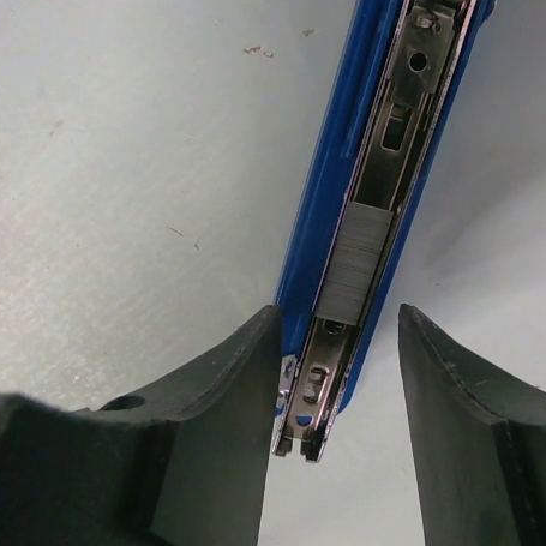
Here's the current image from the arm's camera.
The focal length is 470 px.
The distance from the camera to the stapler is 123 mm.
The breadth of the staples is about 12 mm.
The camera sees the staples at a depth of 130 mm.
